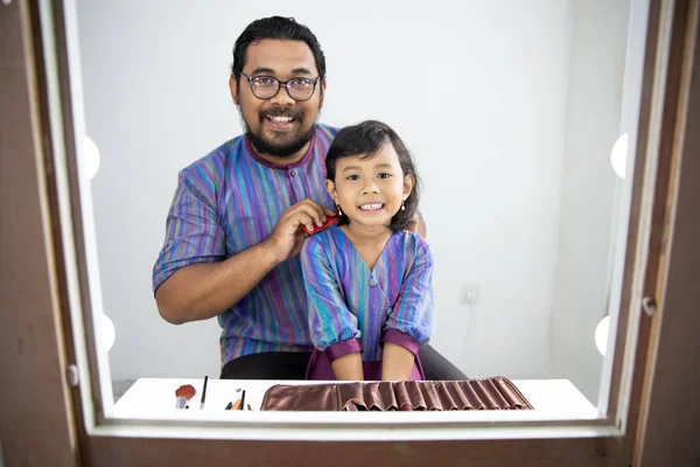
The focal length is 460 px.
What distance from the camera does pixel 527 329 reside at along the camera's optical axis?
2033mm

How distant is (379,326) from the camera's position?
106cm

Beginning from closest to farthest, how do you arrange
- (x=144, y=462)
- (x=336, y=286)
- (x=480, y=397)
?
(x=144, y=462) < (x=480, y=397) < (x=336, y=286)

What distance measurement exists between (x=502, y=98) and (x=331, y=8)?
0.73 metres

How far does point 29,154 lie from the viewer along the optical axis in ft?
1.30

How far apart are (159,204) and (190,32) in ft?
2.06

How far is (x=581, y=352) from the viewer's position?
1931 millimetres

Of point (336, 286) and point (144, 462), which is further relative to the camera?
point (336, 286)

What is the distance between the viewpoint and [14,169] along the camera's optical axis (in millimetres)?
400

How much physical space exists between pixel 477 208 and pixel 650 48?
150 centimetres

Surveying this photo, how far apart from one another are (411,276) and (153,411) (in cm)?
69

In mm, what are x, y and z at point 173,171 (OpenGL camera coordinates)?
(-662, 234, -1718)

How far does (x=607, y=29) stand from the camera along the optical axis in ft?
5.64

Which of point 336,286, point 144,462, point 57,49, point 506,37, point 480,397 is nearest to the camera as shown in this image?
point 57,49

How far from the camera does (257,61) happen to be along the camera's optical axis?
113 centimetres

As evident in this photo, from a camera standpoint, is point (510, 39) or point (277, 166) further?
point (510, 39)

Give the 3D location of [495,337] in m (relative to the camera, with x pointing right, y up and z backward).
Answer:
(0.64, -0.46, -2.02)

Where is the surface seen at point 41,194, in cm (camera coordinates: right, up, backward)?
(-27, 3, -41)

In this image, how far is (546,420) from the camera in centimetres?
49

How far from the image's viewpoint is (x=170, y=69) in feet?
5.19

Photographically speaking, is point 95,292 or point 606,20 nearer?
point 95,292

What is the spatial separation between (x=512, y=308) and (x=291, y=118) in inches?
52.0

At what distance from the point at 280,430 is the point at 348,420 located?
0.07 meters
